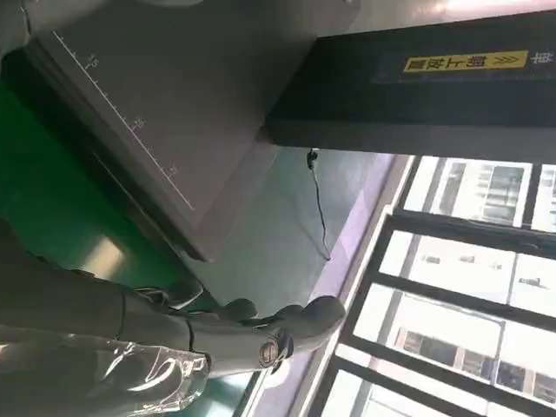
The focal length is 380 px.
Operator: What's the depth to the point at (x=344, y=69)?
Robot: Around 40.5cm.
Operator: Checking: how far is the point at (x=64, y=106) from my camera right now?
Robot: Around 23.3cm.
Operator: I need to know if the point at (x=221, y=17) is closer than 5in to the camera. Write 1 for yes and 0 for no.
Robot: 0
